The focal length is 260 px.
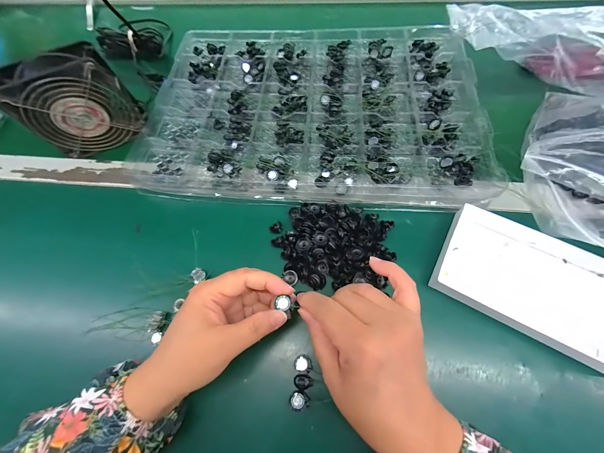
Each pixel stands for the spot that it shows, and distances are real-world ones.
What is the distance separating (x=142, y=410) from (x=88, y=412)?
0.124 feet

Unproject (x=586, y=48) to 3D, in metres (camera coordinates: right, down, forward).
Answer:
(0.437, -0.273, 0.406)

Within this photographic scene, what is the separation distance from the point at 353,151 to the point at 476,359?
0.856 feet

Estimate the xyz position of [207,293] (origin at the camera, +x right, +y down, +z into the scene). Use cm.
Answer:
(-7.4, 5.2, 20.5)

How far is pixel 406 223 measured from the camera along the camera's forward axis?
313 millimetres

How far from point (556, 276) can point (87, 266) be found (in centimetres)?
75.0

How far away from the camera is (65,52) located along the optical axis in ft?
1.010

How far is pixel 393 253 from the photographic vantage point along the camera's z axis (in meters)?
0.294

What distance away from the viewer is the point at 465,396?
0.799 ft

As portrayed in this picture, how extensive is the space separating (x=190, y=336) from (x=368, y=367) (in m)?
0.126

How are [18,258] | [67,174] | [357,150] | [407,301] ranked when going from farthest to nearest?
1. [18,258]
2. [67,174]
3. [357,150]
4. [407,301]

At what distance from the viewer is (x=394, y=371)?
16.2 cm

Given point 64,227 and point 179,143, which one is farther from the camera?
point 64,227

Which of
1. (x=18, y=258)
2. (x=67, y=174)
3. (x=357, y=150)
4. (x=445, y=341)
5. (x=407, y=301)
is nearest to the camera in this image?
(x=407, y=301)

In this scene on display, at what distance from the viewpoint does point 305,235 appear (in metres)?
0.299

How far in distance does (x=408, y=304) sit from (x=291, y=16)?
1.917ft

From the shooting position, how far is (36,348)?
0.492 m

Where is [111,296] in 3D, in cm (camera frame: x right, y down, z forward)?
(-41.4, 15.2, 57.5)

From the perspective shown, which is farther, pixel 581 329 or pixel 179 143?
pixel 179 143

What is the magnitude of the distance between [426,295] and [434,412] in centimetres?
12.1

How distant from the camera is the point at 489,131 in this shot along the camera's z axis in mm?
318

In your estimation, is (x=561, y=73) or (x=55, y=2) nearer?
(x=561, y=73)

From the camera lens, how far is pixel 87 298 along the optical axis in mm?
547
